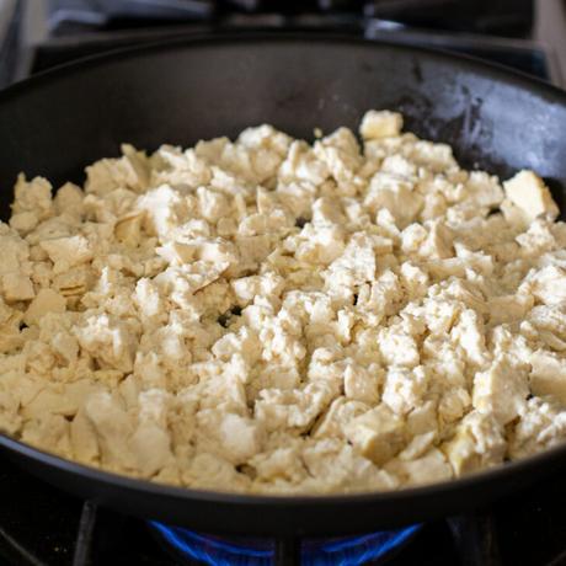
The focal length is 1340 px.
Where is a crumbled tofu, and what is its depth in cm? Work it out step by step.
Location: (530, 196)
Opposite edges: (510, 179), (555, 217)
Apparent span = sqrt((555 - 510)**2 + (217 - 179)**2) = 59 px
Real span ~ 2.9 cm
Distance from the camera = focal length * real span / apparent span = 1340 * 2.9 / 59 = 65.9 cm
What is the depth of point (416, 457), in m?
0.527
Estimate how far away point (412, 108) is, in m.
0.703
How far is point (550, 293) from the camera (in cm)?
60.1
